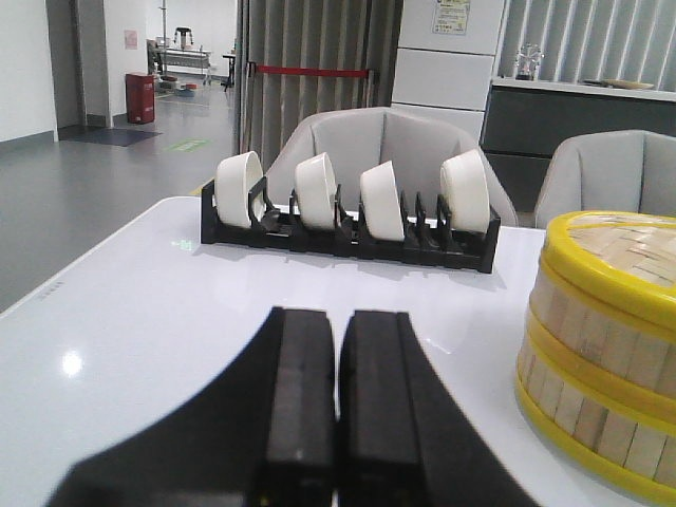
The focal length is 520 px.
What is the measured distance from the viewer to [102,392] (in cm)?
40.4

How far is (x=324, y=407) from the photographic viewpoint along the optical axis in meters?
0.083

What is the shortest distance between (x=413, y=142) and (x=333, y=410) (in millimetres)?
970

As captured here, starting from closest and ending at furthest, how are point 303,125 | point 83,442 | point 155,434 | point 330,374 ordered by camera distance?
point 155,434 < point 330,374 < point 83,442 < point 303,125

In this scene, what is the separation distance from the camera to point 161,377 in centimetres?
42.7

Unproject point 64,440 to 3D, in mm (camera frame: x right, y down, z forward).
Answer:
(-185, 143, 353)

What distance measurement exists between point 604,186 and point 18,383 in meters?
1.016

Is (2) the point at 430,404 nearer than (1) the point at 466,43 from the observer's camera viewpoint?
Yes

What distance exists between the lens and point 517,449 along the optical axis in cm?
38.7

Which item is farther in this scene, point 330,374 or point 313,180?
point 313,180

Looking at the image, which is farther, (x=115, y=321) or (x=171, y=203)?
(x=171, y=203)

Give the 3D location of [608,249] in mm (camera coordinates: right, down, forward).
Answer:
(195, 14, 378)

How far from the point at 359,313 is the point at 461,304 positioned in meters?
0.520

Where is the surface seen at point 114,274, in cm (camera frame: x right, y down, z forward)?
(-25.9, 5.1, 60.2)

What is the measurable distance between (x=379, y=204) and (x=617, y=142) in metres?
0.636

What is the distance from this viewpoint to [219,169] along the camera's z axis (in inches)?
27.69

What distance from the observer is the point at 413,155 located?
101.9cm

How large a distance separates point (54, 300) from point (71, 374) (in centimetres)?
14.0

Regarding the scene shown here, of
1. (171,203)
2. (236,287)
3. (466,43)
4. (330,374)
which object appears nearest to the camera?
(330,374)

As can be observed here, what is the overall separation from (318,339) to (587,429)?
344mm

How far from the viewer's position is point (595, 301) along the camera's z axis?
35.5 centimetres

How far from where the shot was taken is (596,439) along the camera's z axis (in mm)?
365

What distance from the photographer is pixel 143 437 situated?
0.229 ft
